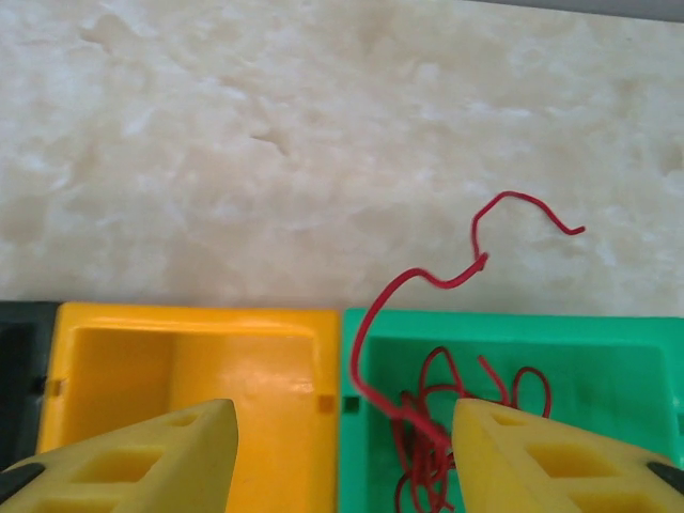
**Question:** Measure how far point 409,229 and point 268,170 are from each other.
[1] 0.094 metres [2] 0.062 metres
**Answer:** 1

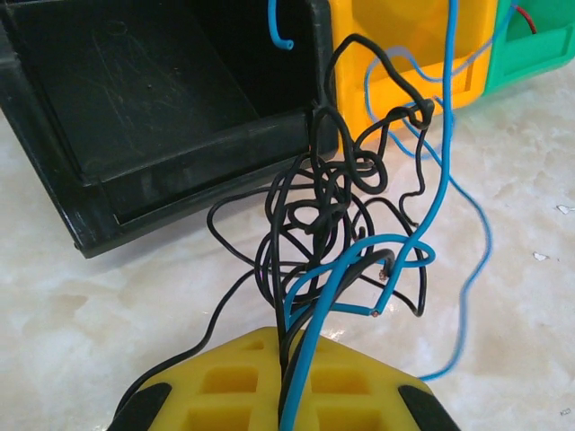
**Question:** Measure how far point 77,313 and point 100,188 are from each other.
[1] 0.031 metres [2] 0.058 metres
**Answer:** 2

